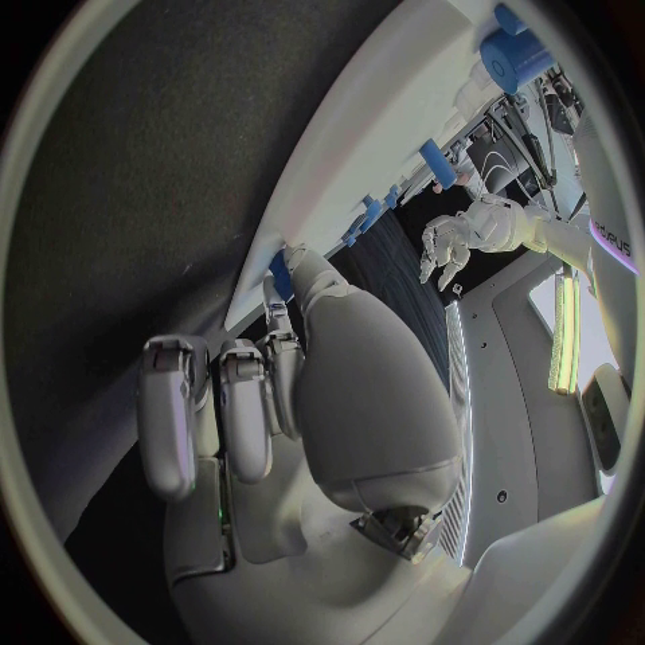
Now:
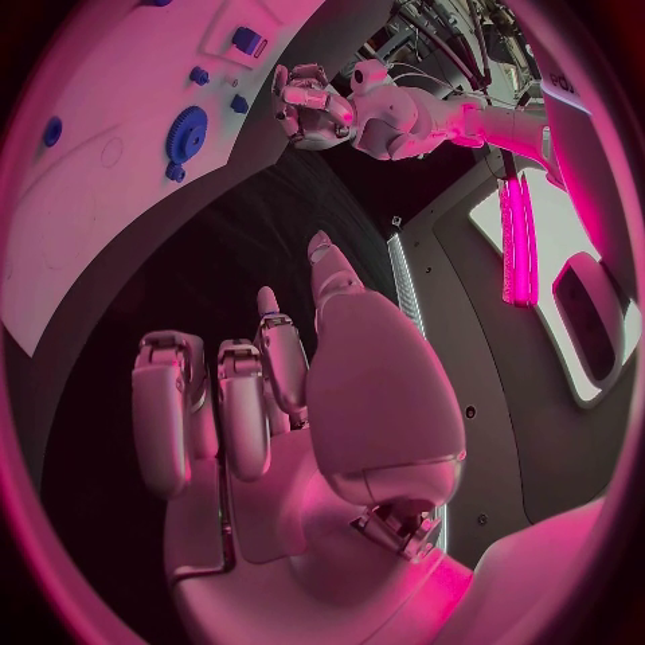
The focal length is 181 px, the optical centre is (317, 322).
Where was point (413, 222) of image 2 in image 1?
[473, 293]
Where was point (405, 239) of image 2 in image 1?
[464, 309]
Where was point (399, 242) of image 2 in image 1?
[457, 311]
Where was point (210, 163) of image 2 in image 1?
hidden
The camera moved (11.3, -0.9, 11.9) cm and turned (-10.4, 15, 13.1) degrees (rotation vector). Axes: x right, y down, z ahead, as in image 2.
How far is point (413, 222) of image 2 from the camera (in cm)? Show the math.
Same point in image 1: (473, 293)
Lens distortion: too large to triangulate
Estimated depth ~ 229.5 cm
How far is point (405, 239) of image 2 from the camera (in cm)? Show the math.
Same point in image 1: (464, 309)
Lens distortion: too large to triangulate
Estimated depth ~ 228.1 cm
